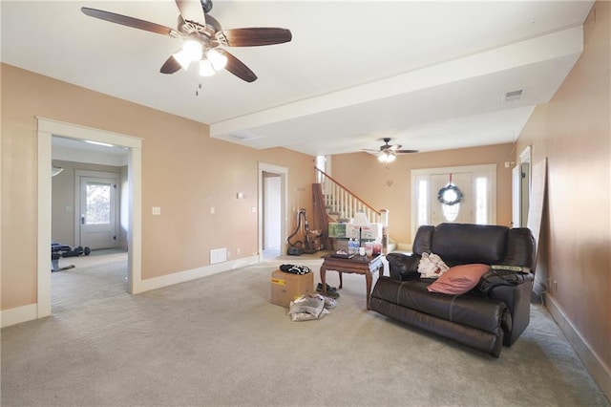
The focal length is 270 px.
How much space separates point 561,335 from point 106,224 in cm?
944

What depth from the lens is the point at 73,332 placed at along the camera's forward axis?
2.68 metres

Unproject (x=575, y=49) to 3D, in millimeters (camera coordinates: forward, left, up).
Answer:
(2252, -2212, 1265)

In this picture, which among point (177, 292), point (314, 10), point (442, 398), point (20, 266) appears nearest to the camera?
point (442, 398)

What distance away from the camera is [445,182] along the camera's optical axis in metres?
7.29

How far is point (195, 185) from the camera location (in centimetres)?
468

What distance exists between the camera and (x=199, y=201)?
4.75 metres

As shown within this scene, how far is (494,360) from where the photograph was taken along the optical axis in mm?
2166

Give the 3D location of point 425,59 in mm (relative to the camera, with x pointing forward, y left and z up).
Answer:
(2754, -1202, 1441)

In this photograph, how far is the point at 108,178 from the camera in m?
7.71

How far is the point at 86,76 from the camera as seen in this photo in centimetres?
314

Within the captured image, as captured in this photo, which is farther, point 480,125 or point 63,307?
point 480,125

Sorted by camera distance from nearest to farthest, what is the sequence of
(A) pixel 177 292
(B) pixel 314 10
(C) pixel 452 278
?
(B) pixel 314 10 < (C) pixel 452 278 < (A) pixel 177 292

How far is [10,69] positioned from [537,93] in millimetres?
5646

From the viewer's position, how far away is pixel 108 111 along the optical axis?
3646 millimetres

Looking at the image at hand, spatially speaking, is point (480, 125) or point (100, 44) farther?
point (480, 125)

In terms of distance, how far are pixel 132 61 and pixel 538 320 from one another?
16.6ft

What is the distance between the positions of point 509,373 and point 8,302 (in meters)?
4.68

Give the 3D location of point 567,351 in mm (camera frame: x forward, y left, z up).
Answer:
(2312, -2207, -1242)

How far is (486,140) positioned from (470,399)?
6094mm

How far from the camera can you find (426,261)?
302cm

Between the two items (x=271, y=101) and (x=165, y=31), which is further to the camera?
(x=271, y=101)

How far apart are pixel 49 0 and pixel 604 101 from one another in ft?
13.2
